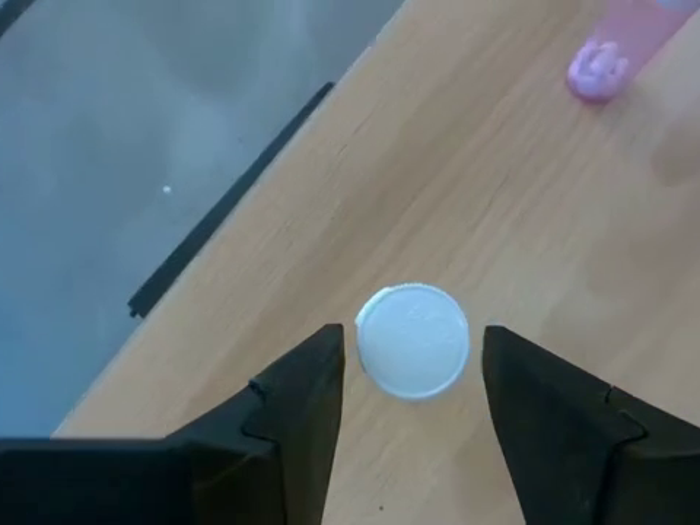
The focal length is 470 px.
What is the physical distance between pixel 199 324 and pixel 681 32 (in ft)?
0.698

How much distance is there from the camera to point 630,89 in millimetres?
170

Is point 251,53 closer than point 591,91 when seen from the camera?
No

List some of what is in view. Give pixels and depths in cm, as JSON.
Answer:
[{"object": "white-capped orange bottle", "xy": [411, 339], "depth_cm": 10.6}]

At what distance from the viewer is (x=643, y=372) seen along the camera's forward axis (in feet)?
0.502

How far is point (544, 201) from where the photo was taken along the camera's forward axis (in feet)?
0.542

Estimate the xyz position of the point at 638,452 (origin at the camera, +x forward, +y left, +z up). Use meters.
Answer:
(0.054, -0.035, -0.023)

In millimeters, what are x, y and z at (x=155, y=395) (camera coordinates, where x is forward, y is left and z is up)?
(169, 68, -47)

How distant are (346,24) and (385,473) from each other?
3.721 ft

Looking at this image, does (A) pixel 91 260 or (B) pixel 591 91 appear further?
(A) pixel 91 260

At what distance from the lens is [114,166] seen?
1.096 meters

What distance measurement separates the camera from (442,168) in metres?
0.171

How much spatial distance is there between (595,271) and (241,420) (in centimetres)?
14.1

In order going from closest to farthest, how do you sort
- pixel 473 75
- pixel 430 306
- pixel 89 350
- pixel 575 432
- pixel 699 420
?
pixel 575 432 → pixel 430 306 → pixel 699 420 → pixel 473 75 → pixel 89 350

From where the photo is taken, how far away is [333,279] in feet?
0.562

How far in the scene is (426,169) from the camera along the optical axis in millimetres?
174

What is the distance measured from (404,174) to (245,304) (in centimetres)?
7.5

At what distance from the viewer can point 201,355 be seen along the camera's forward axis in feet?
0.560
